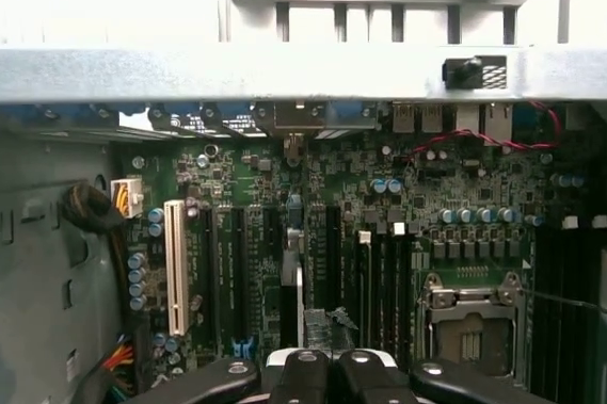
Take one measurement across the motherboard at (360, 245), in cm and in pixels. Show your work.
Real size ≈ 27.3 cm
Edges: (129, 247), (535, 244)
Size in pixels = sqrt((535 - 129)^2 + (247 - 244)^2) = 406 px
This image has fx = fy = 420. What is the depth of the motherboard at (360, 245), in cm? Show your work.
Depth = focal length * real size / size in pixels = 420 * 27.3 / 406 = 28.2 cm
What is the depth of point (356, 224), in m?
0.279
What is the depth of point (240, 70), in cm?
12.3
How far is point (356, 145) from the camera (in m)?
0.276
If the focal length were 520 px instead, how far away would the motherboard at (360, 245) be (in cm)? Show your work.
Depth = focal length * real size / size in pixels = 520 * 27.3 / 406 = 35.0 cm
